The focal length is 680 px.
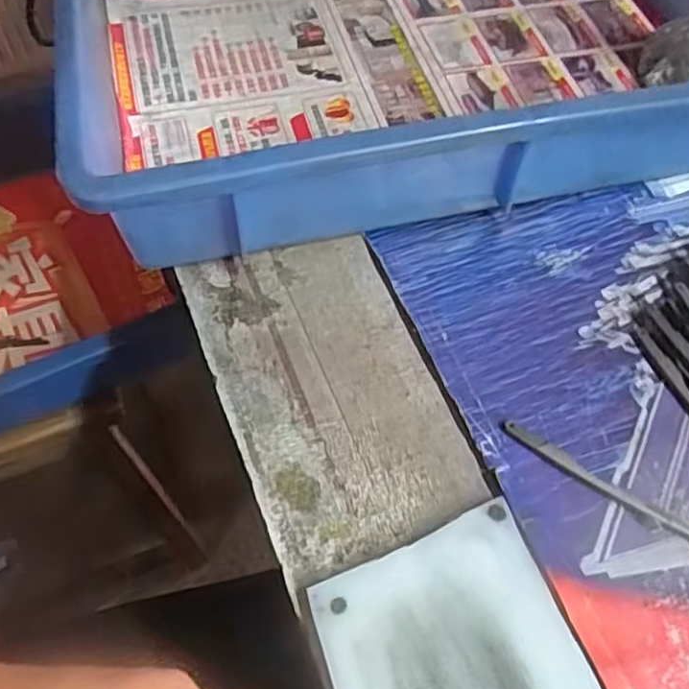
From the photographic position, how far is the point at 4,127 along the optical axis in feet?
1.929

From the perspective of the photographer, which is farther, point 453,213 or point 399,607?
point 453,213

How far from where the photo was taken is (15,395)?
464 mm

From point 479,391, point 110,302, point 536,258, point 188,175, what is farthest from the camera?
point 110,302

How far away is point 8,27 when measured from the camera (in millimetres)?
952

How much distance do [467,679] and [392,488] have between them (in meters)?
0.081

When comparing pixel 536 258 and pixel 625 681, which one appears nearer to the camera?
pixel 625 681

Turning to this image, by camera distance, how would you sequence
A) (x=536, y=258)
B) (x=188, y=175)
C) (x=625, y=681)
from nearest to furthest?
(x=625, y=681), (x=188, y=175), (x=536, y=258)

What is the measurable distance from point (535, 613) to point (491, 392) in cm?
10.2

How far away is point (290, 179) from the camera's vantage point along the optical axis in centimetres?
31.6

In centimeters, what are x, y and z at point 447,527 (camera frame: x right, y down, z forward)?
(4.4, 7.7, 29.0)

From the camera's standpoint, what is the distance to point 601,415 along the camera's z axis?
32.4 cm

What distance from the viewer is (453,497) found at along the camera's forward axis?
0.999 feet

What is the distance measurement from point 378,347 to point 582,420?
106 mm

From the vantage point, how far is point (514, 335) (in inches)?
13.64

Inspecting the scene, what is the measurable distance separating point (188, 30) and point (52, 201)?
0.235 metres

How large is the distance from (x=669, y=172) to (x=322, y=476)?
0.286 m

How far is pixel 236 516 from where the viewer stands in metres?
0.946

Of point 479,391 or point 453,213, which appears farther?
point 453,213

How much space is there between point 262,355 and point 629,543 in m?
0.190

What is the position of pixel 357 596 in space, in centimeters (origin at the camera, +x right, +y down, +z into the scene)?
(0.6, 9.9, 27.4)

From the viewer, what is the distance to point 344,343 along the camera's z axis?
345 mm

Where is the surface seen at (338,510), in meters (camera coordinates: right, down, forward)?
(-0.002, 0.073, 0.302)
